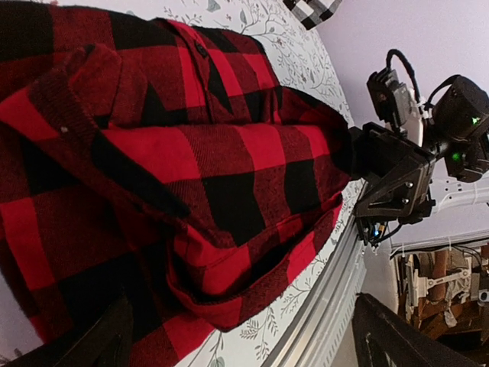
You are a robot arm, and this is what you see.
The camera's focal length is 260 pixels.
How far forward until the jaws are level with the flannel at 173,180 (cm)? Digits only.

3.6

Exercise: find the lateral displacement from the fingertips to the flannel at 173,180. Report lengths in cm. Digits only. Count right as positive.

-3.0

